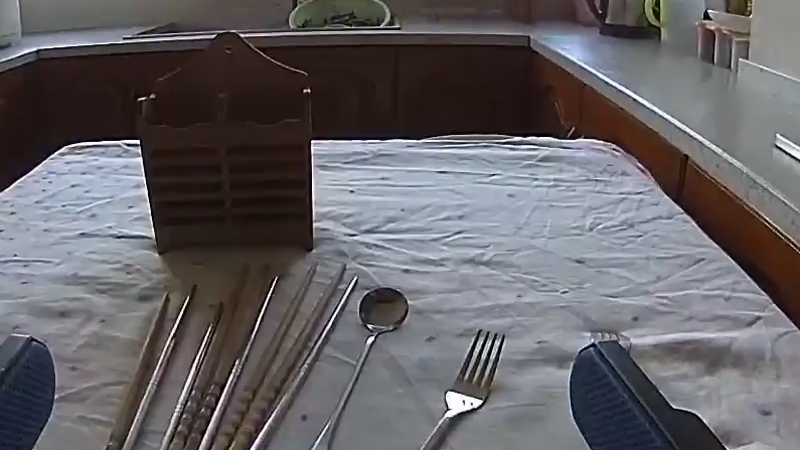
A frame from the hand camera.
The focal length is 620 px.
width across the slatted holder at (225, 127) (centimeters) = 14
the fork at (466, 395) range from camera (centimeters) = 34
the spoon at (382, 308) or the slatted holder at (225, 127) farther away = slatted holder
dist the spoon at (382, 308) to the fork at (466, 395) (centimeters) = 10
